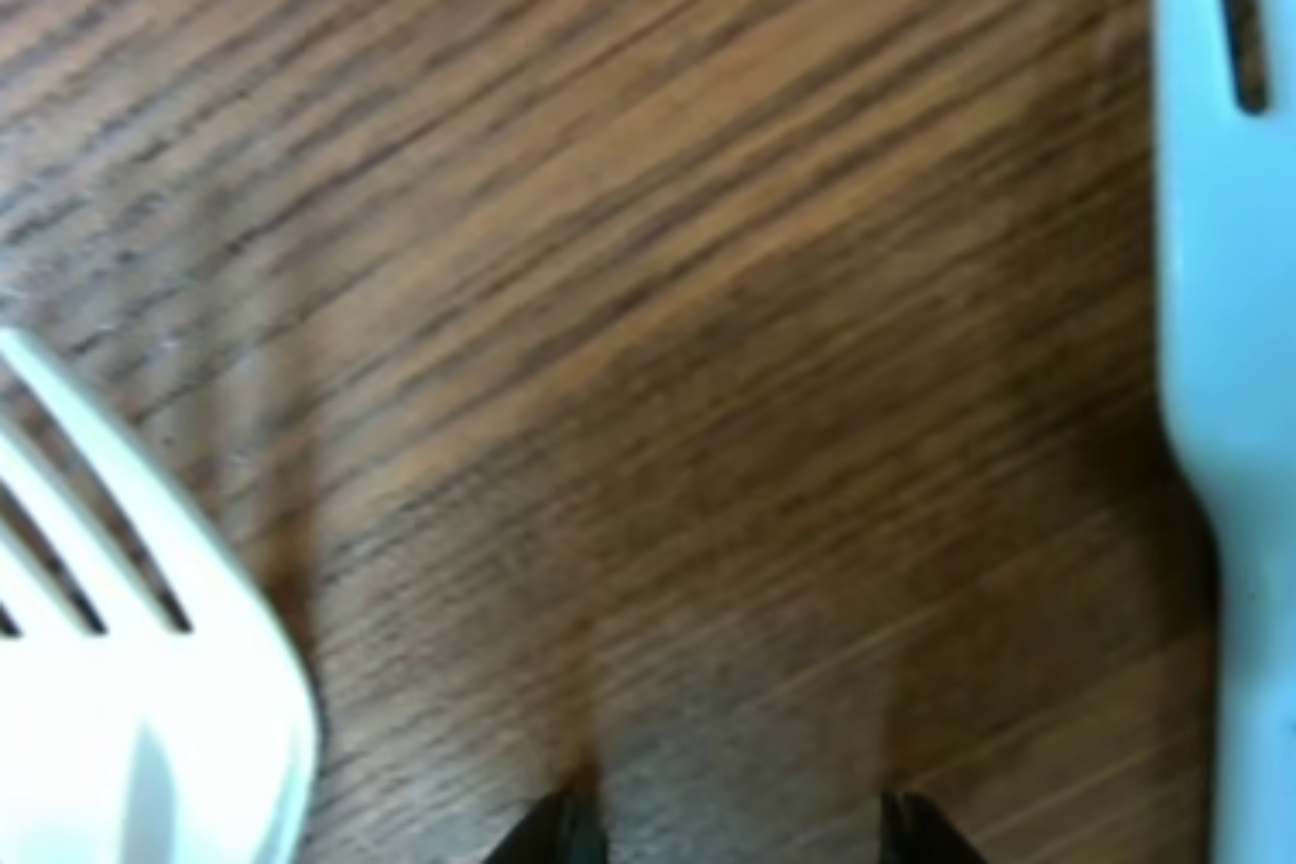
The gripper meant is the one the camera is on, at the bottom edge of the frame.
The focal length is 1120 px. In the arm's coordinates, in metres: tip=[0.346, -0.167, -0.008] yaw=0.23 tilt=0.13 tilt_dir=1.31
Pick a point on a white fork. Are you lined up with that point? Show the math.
White fork: at (138, 718)
Spot straight below the gripper: (733, 822)
Gap right in the image ≈ -0.047 m
Gap up in the image ≈ 0.014 m
Image right, in the arm's axes = (cos(yaw), sin(yaw)) = (cos(0.23), sin(0.23)) = (0.974, 0.228)
Image up, in the arm's axes = (-sin(yaw), cos(yaw)) = (-0.228, 0.974)
Move = gap right × image right + gap up × image up = -0.047 × (0.974, 0.228) + 0.014 × (-0.228, 0.974) = (-0.049, 0.003) m
New position = tip + move = (0.346, -0.167) + (-0.049, 0.003) = (0.297, -0.164) m
Distance to move = √((-0.049)² + 0.003²) = 0.049 m
Lined up (within 0.02 m)? 0.049 ≥ 0.02, so no
